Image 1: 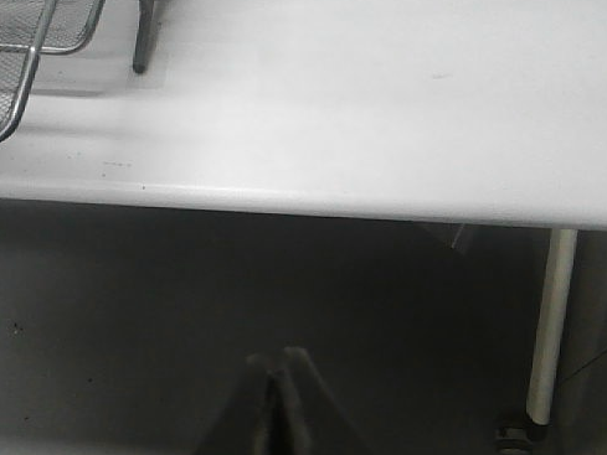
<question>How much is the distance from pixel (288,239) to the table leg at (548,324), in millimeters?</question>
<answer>516 millimeters</answer>
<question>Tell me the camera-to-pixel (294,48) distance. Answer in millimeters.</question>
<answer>515 millimeters</answer>
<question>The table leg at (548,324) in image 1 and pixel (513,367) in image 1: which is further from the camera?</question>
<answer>Pixel (513,367) in image 1</answer>
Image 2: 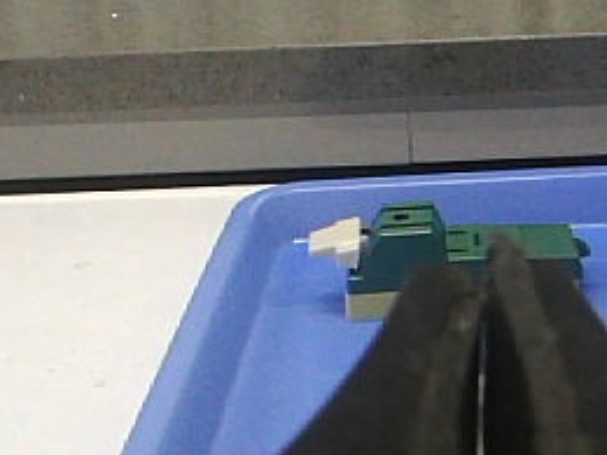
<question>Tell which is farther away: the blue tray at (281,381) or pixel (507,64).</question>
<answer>Pixel (507,64)</answer>
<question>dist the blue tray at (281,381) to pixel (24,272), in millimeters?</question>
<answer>213 millimeters</answer>
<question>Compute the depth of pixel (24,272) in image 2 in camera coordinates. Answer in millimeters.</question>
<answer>697 millimeters</answer>
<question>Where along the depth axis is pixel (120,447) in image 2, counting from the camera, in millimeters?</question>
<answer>526 millimeters</answer>
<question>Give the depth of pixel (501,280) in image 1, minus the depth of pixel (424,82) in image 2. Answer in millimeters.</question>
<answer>483 millimeters</answer>
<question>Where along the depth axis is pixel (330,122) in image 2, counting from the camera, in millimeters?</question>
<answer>767 millimeters</answer>
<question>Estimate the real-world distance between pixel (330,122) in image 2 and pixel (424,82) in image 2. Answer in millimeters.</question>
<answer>69 millimeters</answer>
